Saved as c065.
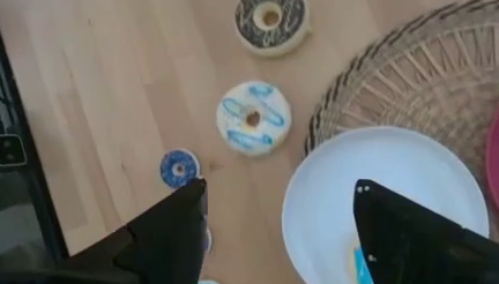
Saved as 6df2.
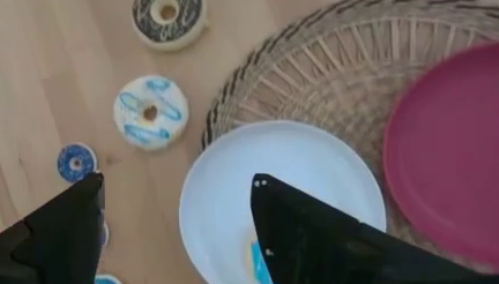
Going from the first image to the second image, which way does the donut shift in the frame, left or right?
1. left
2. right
1
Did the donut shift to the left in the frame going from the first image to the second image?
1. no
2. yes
2
